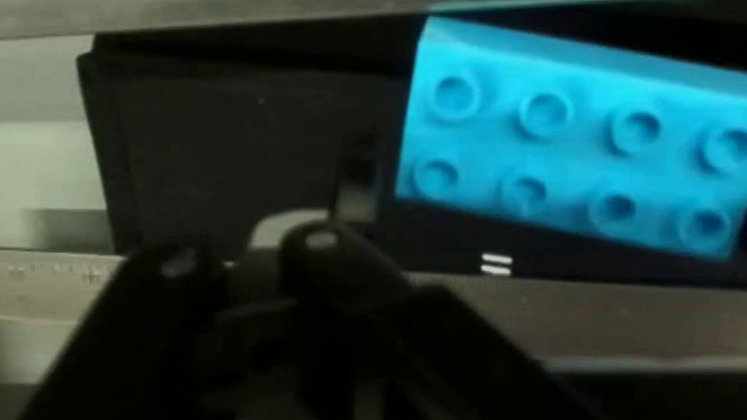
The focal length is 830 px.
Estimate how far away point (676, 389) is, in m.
0.092
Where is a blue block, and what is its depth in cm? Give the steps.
Position in the image: (580, 137)
Opposite edges: (572, 231), (606, 48)
Size in pixels = sqrt((606 - 572)^2 + (231 - 48)^2) = 186 px
True size: about 3.5 cm
Depth = focal length * true size / size in pixels = 830 * 3.5 / 186 = 15.6 cm
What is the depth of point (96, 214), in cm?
30.0
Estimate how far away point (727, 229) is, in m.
0.151
